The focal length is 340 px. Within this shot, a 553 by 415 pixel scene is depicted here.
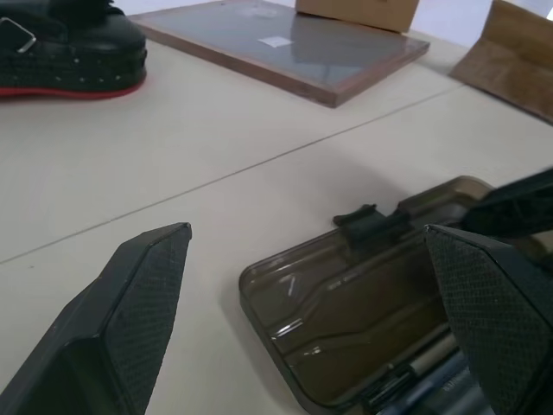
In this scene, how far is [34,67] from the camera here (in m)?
0.261

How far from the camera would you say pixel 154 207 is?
0.217m

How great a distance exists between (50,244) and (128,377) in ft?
0.537

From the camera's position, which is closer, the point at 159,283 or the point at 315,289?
the point at 159,283

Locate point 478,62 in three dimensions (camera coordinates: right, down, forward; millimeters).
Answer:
(259, -190, 440)

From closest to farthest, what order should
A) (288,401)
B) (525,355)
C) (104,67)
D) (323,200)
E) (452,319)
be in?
(525,355)
(452,319)
(288,401)
(323,200)
(104,67)

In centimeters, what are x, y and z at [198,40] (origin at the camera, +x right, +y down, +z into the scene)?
(-10.1, -21.2, 42.7)

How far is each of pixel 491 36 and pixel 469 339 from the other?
0.489 meters

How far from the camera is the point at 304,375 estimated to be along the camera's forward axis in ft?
0.460

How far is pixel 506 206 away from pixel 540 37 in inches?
13.98

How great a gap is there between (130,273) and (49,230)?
16.7 centimetres

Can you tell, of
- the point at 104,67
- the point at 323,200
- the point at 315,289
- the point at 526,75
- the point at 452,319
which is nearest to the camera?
the point at 452,319

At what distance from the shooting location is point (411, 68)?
482mm

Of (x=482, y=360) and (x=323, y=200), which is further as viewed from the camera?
(x=323, y=200)

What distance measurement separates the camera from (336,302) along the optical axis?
0.561 ft

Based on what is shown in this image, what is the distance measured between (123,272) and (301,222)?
15.2cm

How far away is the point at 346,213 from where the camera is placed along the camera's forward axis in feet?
0.730

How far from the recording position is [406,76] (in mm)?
454

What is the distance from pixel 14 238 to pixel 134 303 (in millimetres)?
174

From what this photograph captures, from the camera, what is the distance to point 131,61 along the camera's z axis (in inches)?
12.13

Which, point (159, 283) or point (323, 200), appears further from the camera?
point (323, 200)

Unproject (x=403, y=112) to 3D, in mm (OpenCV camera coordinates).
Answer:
(131, -101, 358)

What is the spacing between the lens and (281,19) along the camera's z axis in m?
0.557
